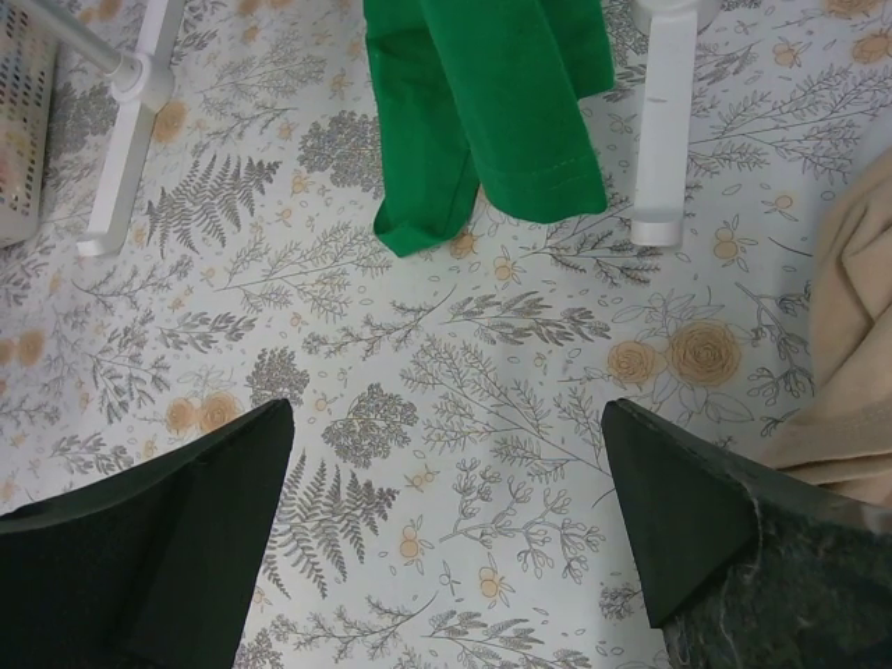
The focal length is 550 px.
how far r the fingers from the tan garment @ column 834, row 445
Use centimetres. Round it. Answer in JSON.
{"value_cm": 13}
